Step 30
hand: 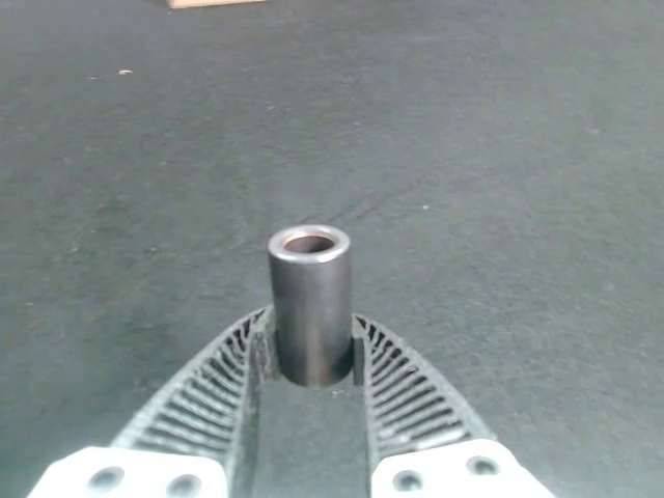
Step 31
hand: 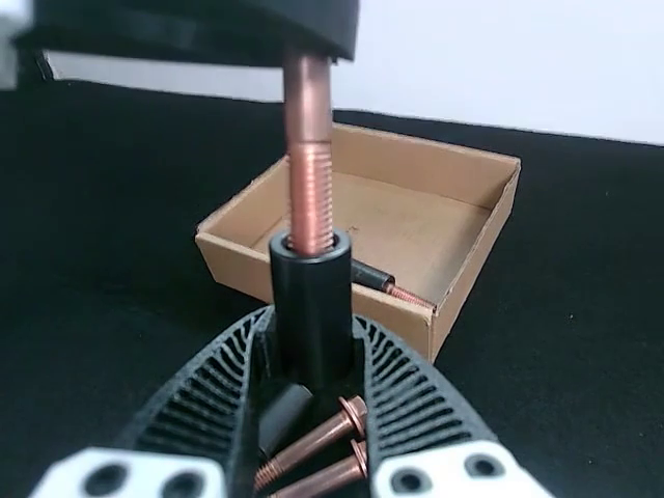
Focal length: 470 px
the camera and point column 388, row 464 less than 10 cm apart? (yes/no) yes
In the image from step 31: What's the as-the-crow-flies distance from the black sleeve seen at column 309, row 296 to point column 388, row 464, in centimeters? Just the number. 4.5
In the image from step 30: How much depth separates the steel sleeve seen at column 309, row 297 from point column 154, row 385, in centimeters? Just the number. 6.8
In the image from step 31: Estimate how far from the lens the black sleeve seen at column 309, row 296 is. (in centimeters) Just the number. 11.2
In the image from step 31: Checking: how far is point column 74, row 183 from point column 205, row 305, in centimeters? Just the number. 23.6
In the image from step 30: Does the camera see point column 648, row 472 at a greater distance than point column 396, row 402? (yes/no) yes
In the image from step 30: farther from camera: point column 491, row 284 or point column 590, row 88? point column 590, row 88
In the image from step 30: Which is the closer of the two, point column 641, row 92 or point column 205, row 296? point column 205, row 296
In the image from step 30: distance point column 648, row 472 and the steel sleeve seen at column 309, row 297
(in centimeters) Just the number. 16.2
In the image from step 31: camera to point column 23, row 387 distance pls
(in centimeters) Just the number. 26.3
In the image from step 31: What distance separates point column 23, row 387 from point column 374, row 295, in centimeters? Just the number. 20.4
